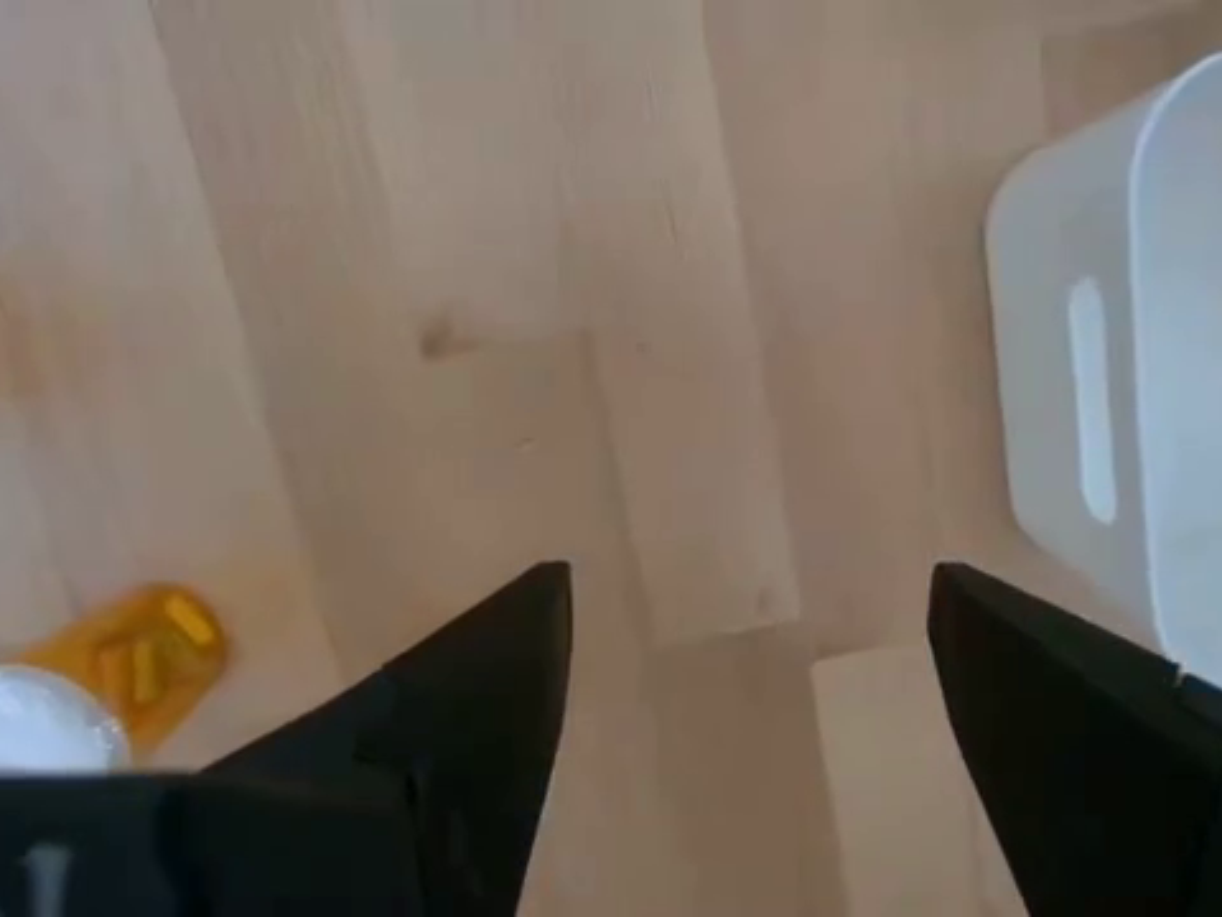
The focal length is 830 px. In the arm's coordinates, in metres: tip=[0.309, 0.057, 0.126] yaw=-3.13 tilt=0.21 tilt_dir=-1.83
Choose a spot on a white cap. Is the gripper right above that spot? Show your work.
White cap: pixel (11, 722)
Where the gripper would land: (682, 444)
Error right in the picture ≈ -0.146 m
Error up in the picture ≈ -0.049 m
Picture right, in the arm's axes = (cos(yaw), sin(yaw)) = (cos(-3.13), sin(-3.13)) = (-1.000, -0.012)
Picture up, in the arm's axes = (-sin(yaw), cos(yaw)) = (0.012, -1.000)
Move = error right × picture right + error up × picture up = -0.146 × (-1.000, -0.012) + (-0.049) × (0.012, -1.000) = (0.145, 0.051) m
Goal = tip + move = (0.309, 0.057) + (0.145, 0.051) = (0.454, 0.108) m
Length of the move = √(0.145² + 0.051²) = 0.154 m
Lined up (within 0.02 m)? 0.154 ≥ 0.02, so no
